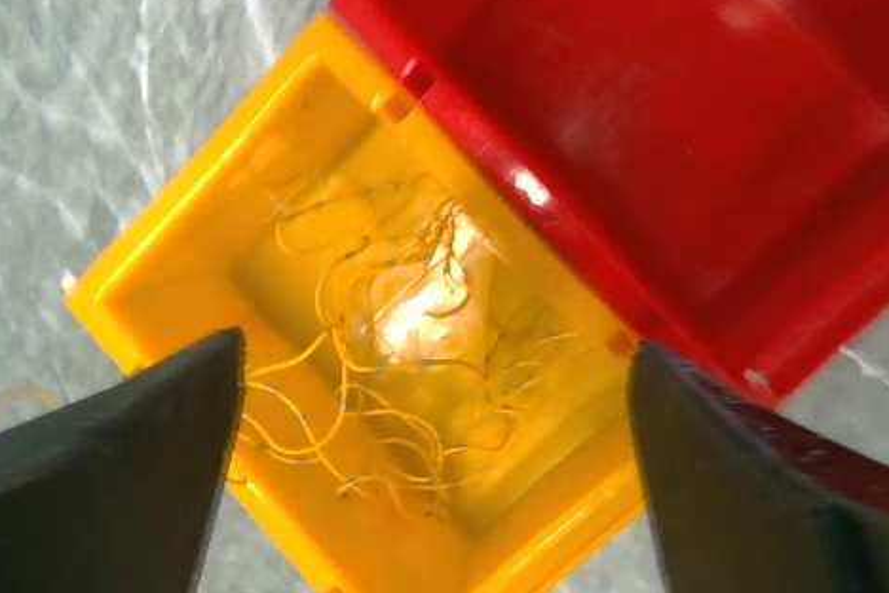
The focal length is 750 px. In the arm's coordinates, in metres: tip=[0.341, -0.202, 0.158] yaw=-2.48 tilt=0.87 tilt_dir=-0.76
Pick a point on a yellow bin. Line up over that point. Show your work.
Yellow bin: at (435, 460)
Spot straight below the gripper: (512, 303)
Error right in the picture: about -0.029 m
Error up in the picture: about -0.062 m
Picture right, in the arm's axes = (cos(yaw), sin(yaw)) = (cos(-2.48), sin(-2.48)) = (-0.789, -0.614)
Picture up, in the arm's axes = (-sin(yaw), cos(yaw)) = (0.614, -0.789)
Move = error right * picture right + error up * picture up = -0.029 * (-0.789, -0.614) + (-0.062) * (0.614, -0.789) = (-0.015, 0.067) m
Goal = tip + move = (0.341, -0.202) + (-0.015, 0.067) = (0.326, -0.135) m
Length of the move = sqrt((-0.015)^2 + 0.067^2) = 0.069 m
Lined up already (within 0.02 m)? 0.069 >= 0.02, so no
